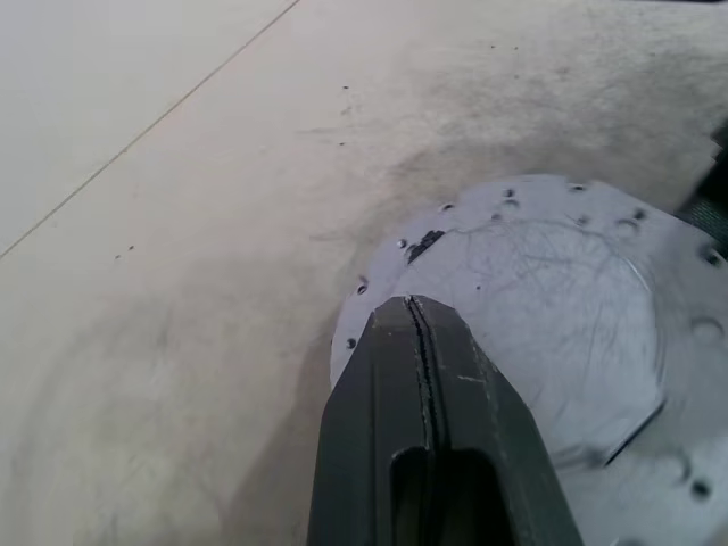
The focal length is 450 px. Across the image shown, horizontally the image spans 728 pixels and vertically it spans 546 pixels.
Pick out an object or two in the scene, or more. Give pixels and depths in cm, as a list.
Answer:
- lid [546,330]: 9.6 cm

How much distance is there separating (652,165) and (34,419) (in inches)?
9.70

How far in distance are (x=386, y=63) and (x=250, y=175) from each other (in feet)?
0.34

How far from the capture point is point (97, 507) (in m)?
0.13

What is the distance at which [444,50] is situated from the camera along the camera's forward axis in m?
0.24

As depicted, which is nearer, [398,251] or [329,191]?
[398,251]

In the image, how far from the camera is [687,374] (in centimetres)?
8.3

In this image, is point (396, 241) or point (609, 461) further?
point (396, 241)

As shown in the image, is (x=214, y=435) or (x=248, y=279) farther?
(x=248, y=279)

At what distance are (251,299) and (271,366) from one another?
2.9 centimetres

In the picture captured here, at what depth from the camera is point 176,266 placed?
0.590 ft

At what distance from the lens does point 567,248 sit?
4.15 inches

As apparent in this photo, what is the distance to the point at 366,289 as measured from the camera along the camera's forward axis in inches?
4.95

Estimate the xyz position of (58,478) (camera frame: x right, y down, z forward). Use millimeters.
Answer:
(-94, 62, 135)

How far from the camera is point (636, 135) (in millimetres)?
186

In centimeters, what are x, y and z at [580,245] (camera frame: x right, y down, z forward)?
(5.1, -0.8, 10.5)

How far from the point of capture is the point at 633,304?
94 mm

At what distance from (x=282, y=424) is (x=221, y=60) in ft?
0.77
